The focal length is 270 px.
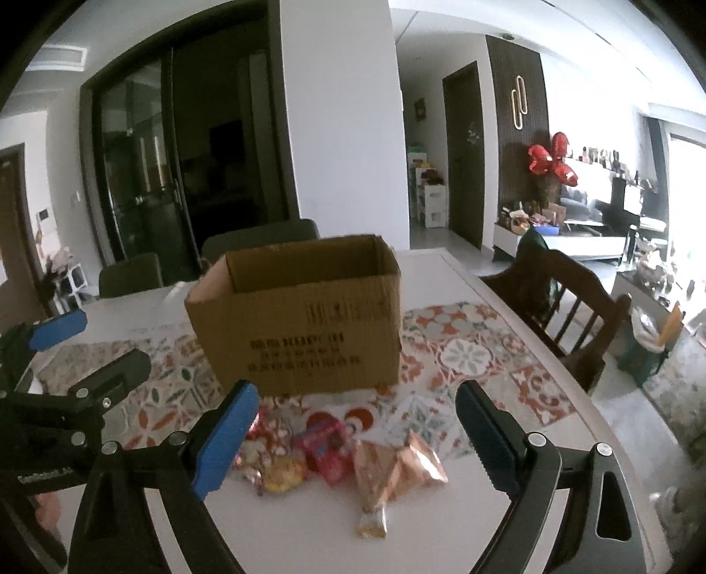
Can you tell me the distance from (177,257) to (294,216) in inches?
35.17

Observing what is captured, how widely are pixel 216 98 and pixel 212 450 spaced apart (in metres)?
1.831

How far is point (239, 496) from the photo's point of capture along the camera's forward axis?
20.4cm

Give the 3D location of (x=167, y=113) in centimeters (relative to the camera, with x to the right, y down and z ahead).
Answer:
(-114.6, -114.9, 102.8)

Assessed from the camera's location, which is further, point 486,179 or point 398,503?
point 486,179

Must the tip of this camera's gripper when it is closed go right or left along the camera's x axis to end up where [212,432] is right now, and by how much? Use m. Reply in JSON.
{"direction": "left", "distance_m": 0.048}

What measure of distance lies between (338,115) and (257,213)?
29.89 inches

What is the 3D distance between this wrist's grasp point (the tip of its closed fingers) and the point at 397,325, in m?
0.156

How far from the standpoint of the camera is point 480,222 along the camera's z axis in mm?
2638

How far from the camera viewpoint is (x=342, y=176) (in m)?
1.306

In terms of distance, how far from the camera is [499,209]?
221.8cm

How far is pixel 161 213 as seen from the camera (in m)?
1.354

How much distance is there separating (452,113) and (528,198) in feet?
4.838

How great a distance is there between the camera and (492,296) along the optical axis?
0.486 m

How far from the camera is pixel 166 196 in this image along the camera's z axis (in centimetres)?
130.6

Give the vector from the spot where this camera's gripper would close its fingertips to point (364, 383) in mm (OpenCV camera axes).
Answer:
(8, 60, 193)

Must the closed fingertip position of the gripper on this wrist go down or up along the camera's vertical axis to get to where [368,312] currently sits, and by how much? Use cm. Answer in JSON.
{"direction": "up", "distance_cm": 2.8}

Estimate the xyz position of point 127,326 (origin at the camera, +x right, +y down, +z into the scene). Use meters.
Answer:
(-0.594, 0.059, 0.517)

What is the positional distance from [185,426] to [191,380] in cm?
9.2

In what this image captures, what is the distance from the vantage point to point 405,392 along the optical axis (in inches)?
12.55

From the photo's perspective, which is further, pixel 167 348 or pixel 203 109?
pixel 203 109

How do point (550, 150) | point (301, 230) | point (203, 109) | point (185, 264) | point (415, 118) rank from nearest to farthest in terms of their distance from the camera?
1. point (301, 230)
2. point (203, 109)
3. point (185, 264)
4. point (550, 150)
5. point (415, 118)

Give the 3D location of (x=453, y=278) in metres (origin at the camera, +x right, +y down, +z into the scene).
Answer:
(0.211, -0.057, 0.571)

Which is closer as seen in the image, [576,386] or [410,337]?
[576,386]

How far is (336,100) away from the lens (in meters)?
1.091

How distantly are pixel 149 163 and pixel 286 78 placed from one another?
1009 mm

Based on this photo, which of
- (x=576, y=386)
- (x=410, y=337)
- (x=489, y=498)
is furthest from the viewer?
(x=410, y=337)
